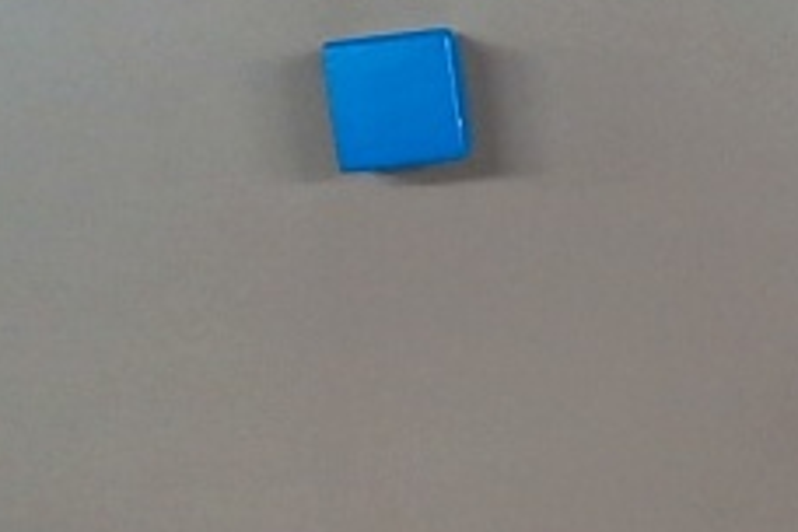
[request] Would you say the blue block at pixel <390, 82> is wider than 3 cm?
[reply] Yes.
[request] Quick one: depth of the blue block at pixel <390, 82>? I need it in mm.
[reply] About 518 mm.
